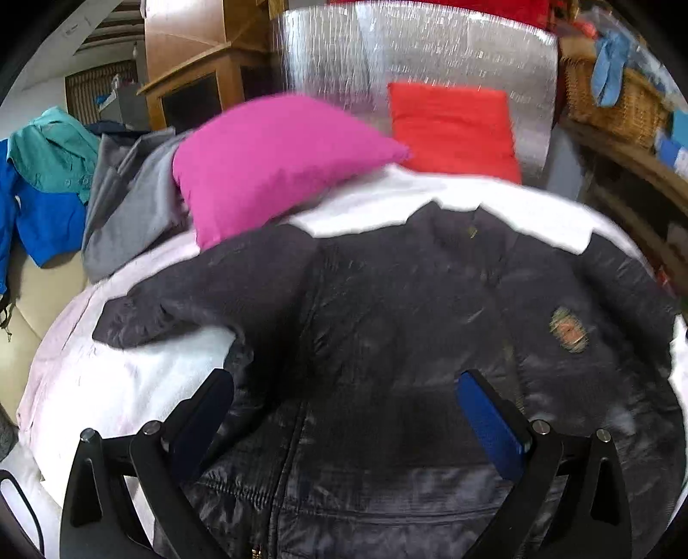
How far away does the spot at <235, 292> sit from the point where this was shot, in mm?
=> Close to 205 mm.
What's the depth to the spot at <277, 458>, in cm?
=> It's about 14.0 cm away.
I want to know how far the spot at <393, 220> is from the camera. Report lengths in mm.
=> Depth: 393 mm.
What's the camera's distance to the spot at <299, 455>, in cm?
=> Roughly 14.2 cm from the viewpoint.
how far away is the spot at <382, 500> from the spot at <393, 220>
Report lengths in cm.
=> I get 36.7 cm.
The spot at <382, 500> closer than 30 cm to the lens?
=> yes
